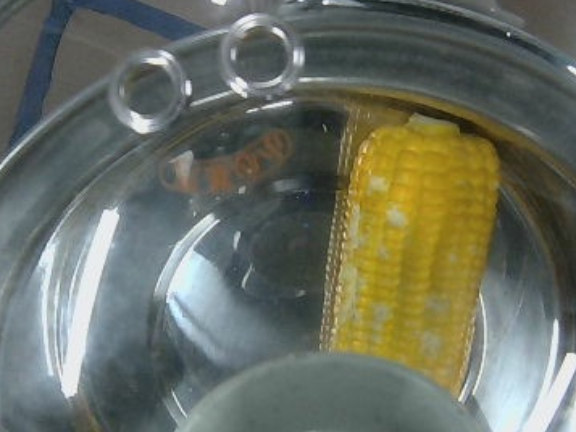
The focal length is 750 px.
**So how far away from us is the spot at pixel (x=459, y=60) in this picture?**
19.8 centimeters

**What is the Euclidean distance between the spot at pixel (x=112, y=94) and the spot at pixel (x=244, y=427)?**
9.3 centimeters

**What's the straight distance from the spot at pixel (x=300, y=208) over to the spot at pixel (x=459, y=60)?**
10.8 centimeters

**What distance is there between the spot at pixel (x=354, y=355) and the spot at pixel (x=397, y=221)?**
8.5 centimeters

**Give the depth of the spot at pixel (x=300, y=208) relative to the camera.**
29.2 centimeters

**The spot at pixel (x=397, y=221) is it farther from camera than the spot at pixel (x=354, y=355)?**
yes

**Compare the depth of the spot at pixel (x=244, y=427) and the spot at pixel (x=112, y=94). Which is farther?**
the spot at pixel (x=112, y=94)

